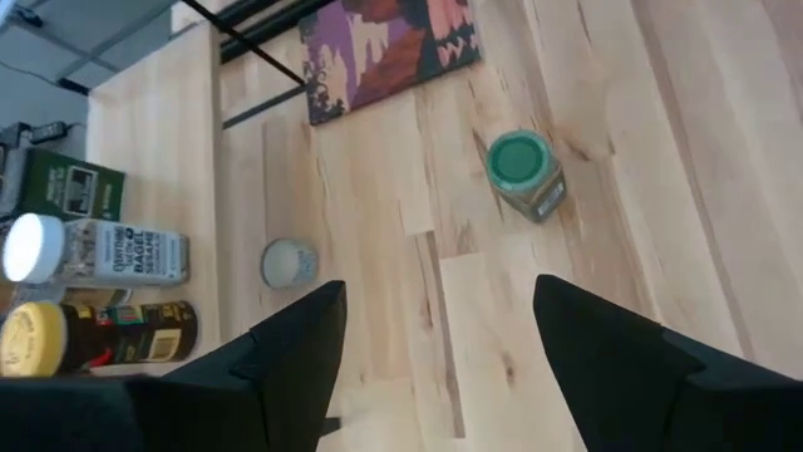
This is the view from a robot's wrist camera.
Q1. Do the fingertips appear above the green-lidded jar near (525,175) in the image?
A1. No.

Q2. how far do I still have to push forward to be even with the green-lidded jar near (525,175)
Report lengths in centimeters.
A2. About 17 centimeters along the axis.

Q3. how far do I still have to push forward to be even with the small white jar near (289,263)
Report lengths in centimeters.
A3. About 31 centimeters along the axis.

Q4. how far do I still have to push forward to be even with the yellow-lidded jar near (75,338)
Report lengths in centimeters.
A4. About 11 centimeters along the axis.

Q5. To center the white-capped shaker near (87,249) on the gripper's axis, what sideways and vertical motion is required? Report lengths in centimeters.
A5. Move the gripper 23 centimeters left and 5 centimeters down.

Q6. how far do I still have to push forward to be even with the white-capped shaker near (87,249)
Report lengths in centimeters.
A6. About 16 centimeters along the axis.

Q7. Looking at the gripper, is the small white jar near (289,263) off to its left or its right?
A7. That's left.

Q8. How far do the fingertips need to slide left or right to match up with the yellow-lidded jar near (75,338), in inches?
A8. Should be 8 inches left.

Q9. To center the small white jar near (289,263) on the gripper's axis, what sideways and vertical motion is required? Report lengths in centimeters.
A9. To line the gripper up with the small white jar near (289,263) in its own frame, it should move 14 centimeters left and 13 centimeters down.

